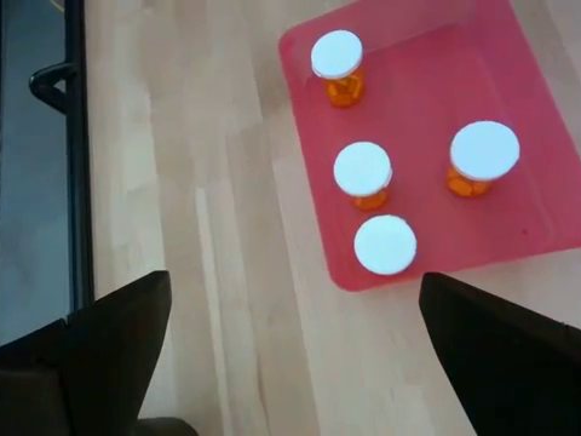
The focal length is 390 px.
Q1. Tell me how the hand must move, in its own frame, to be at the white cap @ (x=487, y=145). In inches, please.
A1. Right: 6.6 inches, up: 0.4 inches, forward: 7.6 inches

